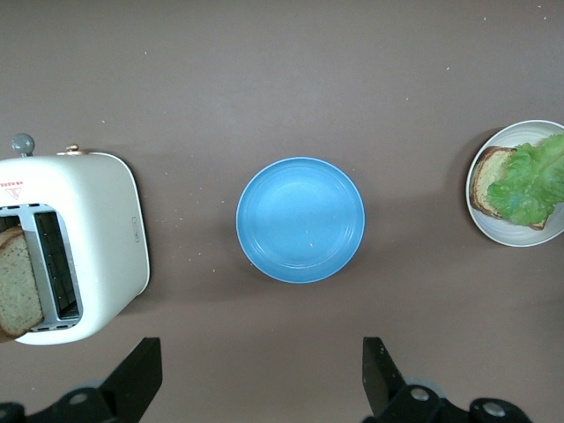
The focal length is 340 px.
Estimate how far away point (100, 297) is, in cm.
40.1
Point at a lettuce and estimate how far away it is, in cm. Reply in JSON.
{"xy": [525, 197], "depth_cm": 51.8}
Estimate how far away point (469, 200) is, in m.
0.540
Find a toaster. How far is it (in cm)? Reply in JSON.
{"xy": [73, 198], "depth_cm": 37.6}
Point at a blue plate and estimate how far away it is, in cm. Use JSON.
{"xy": [300, 211], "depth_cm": 53.9}
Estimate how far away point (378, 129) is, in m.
0.529
